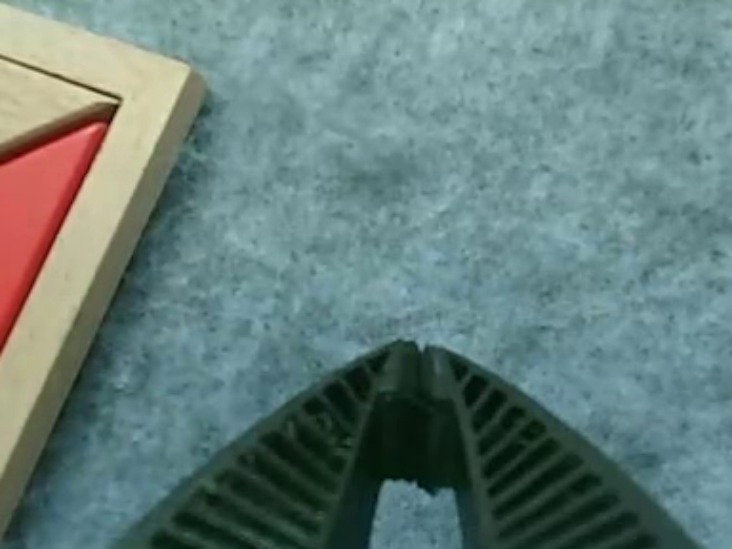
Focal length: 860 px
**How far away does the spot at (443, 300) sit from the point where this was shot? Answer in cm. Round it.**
15 centimetres.

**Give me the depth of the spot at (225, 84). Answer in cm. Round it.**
It's 16 centimetres away.

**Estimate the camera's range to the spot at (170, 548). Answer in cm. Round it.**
9 centimetres from the camera.

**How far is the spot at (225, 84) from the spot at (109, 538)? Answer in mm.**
Close to 81 millimetres.

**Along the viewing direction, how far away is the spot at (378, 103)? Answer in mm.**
I'd estimate 157 millimetres.

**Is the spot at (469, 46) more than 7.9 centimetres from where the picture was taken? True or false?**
true

